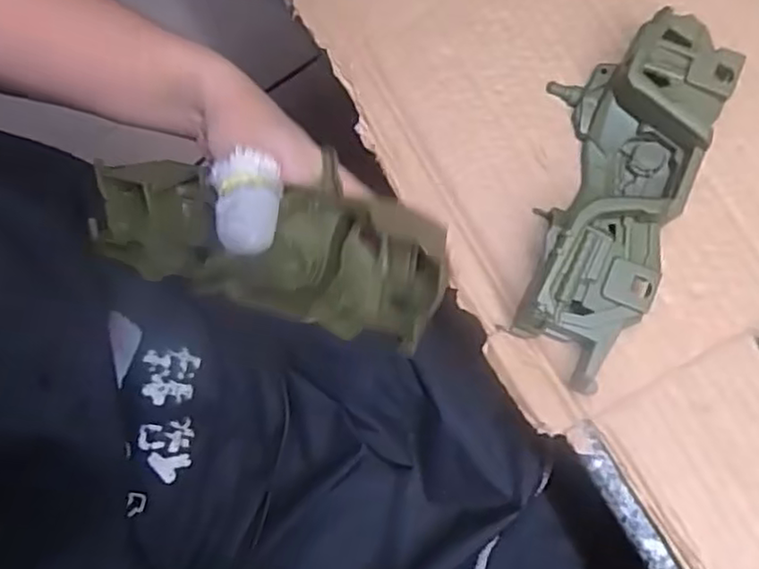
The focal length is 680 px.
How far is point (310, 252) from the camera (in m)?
0.293
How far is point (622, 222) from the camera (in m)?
0.311
